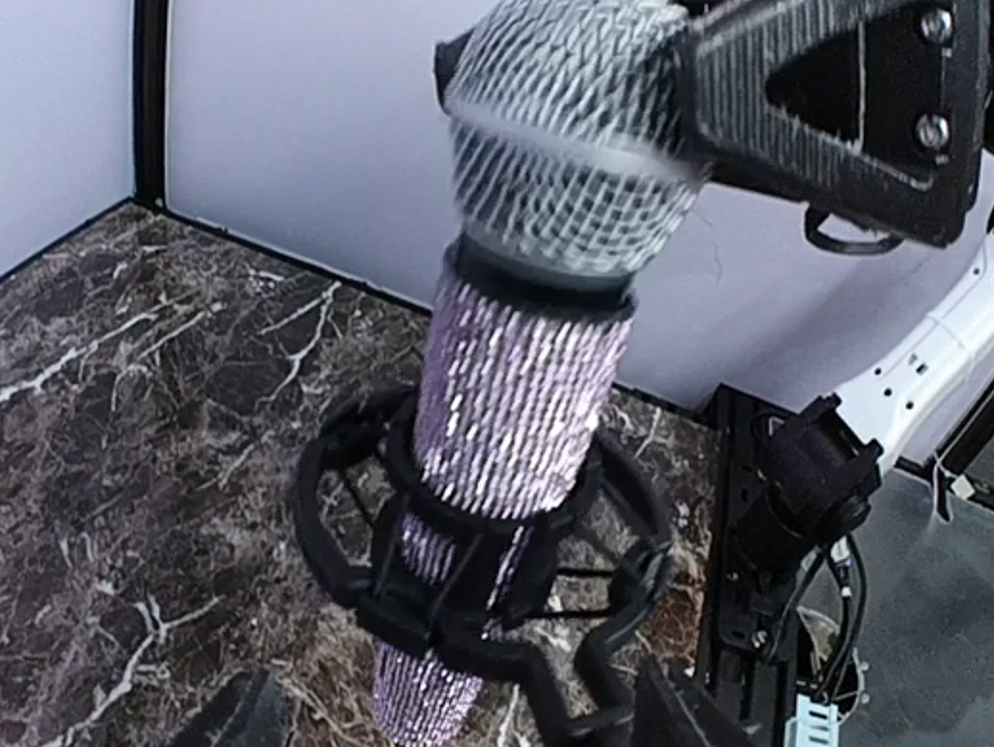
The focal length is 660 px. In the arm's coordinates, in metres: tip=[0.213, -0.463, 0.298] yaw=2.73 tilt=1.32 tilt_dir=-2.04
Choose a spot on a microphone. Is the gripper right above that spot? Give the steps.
Microphone: at (580, 177)
Where the gripper would land: below the image
Error right in the image ≈ 0.006 m
Error up in the image ≈ 0.047 m
Image right, in the arm's axes = (cos(yaw), sin(yaw)) = (cos(2.73), sin(2.73)) = (-0.916, 0.400)
Image up, in the arm's axes = (-sin(yaw), cos(yaw)) = (-0.400, -0.916)
Move = error right × image right + error up × image up = 0.006 × (-0.916, 0.400) + 0.047 × (-0.400, -0.916) = (-0.024, -0.041) m
Goal = tip + move = (0.213, -0.463) + (-0.024, -0.041) = (0.189, -0.504) m
Distance to move = √((-0.024)² + (-0.041)²) = 0.048 m
Lined up (within 0.02 m)? 0.048 ≥ 0.02, so no
